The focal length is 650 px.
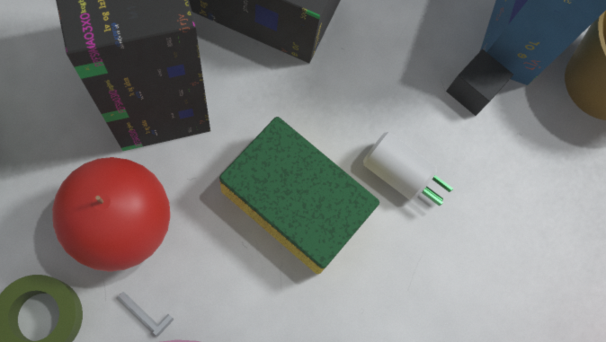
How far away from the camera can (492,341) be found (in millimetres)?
449

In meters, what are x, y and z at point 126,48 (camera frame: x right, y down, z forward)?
(-0.089, -0.062, 0.326)

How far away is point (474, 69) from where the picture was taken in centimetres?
47.3

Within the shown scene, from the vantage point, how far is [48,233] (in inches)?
17.41

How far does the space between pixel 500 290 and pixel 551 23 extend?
185 millimetres

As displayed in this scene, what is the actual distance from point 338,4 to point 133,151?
0.20 meters

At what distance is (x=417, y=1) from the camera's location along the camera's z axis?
1.703ft

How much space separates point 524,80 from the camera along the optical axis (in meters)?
0.50

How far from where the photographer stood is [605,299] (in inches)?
18.29

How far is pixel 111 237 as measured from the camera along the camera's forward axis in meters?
0.38

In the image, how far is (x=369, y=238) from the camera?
462 mm

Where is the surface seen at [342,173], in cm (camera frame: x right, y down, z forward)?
(2.6, 0.2, 43.5)

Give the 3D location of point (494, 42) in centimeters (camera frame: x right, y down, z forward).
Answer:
(13.7, -9.2, 46.8)

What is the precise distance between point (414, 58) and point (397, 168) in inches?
4.12

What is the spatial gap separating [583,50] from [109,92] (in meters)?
0.33

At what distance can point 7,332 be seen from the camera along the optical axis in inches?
15.91
